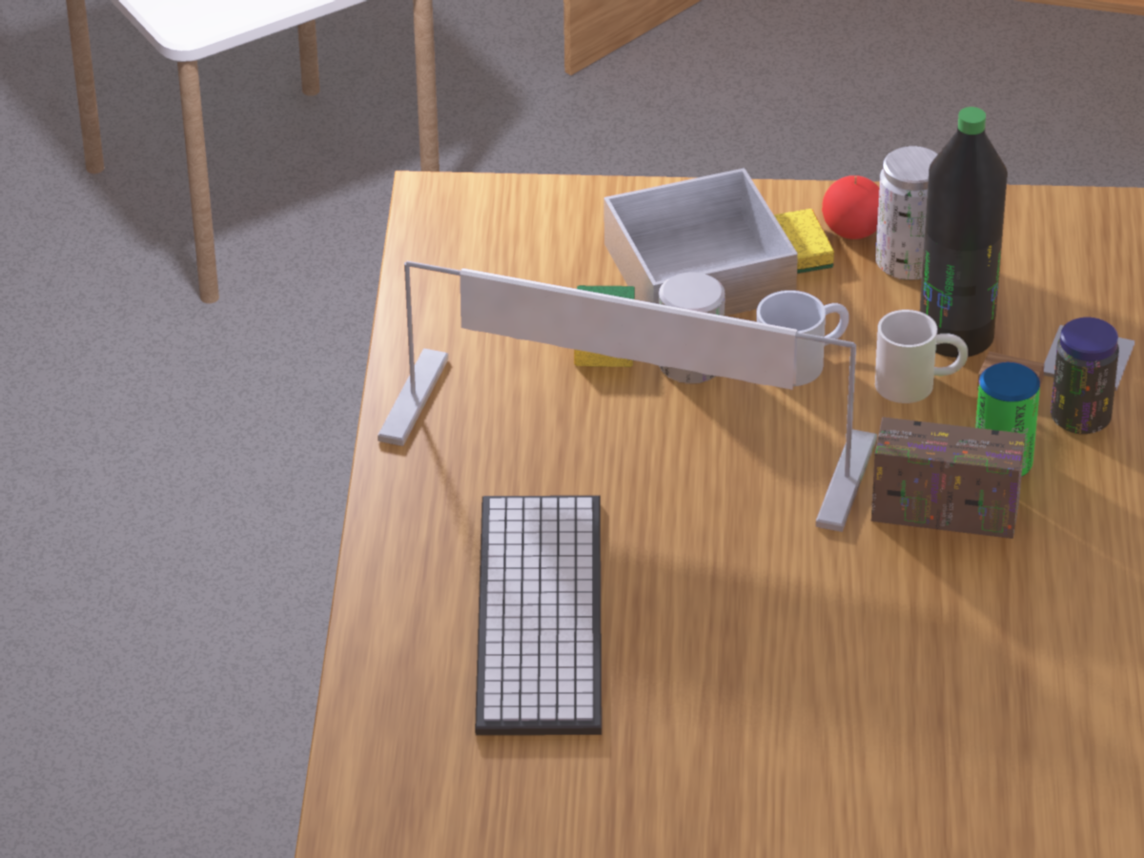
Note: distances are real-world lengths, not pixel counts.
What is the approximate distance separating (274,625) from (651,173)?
3.696 feet

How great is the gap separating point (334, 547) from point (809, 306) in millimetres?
1057

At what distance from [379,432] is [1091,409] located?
0.793 metres

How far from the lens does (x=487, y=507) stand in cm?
403.1

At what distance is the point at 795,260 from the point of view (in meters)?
4.282

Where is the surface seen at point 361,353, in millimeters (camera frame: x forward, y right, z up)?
(5347, -304, 110)

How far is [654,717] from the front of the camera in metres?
3.803

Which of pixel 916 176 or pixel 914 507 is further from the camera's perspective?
pixel 916 176

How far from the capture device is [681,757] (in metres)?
3.759

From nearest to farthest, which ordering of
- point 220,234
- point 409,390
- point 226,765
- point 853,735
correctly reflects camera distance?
point 853,735
point 409,390
point 226,765
point 220,234

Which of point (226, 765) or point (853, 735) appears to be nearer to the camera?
point (853, 735)

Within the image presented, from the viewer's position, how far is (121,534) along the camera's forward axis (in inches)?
199.06

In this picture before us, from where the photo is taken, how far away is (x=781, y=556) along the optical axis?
398.7 centimetres

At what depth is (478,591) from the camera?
395.0 centimetres

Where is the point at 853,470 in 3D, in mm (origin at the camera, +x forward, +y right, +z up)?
(4074, 311, -46)

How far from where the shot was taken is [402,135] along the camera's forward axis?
5751 mm

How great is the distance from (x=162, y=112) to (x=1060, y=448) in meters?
2.130

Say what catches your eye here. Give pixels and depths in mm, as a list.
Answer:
- can (1010, 403): 3999 mm
- jar (1085, 376): 4072 mm
